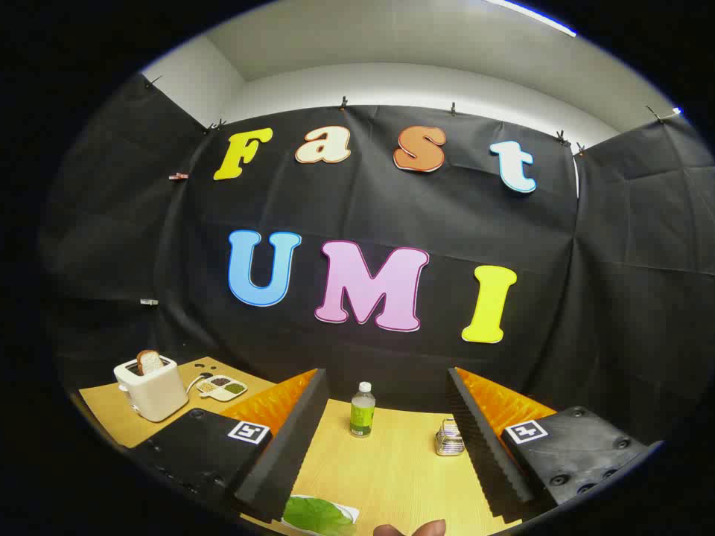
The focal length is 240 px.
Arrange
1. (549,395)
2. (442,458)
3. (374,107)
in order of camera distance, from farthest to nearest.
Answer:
1. (374,107)
2. (549,395)
3. (442,458)

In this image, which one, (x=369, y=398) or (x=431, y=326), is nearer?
(x=369, y=398)

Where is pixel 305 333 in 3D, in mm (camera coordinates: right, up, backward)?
(-192, -264, -838)

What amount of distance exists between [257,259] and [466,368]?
0.903 metres

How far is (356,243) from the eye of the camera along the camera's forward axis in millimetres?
828

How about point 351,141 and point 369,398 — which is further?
point 351,141

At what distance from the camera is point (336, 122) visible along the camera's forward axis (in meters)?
0.913

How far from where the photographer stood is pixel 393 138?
2.783 feet

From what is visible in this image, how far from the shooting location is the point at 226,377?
2.435 ft

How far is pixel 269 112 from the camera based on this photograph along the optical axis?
1.038 metres

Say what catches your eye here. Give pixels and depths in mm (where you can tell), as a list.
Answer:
- white toaster (152, 387)
- small metal holder (449, 437): 415 mm
- white divided dish (222, 387): 661 mm
- leafy greens (316, 514)
- small green bottle (362, 409): 510 mm
- white tray (350, 512)

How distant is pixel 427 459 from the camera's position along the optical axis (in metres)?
0.406

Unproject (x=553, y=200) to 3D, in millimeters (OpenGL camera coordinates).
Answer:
(751, 322, -698)

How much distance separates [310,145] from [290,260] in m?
0.573

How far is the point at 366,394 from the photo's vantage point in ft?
1.730

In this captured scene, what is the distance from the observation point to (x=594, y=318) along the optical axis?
22.01 inches

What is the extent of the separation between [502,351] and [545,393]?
325mm

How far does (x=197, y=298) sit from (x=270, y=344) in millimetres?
465
